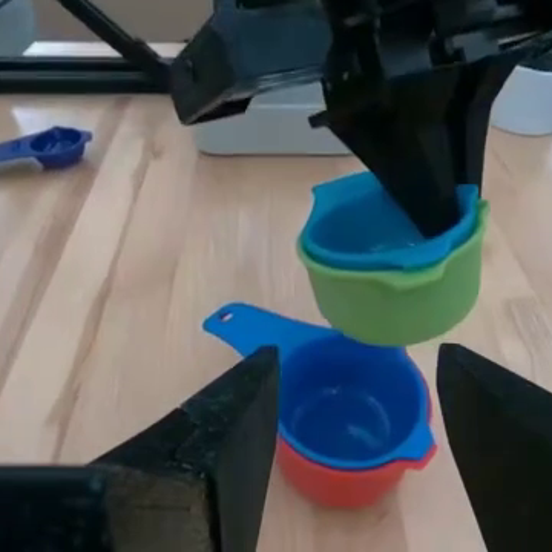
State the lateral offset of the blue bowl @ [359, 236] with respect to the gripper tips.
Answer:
Right: 1.1 centimetres.
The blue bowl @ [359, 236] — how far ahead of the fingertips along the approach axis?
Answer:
11.1 centimetres.
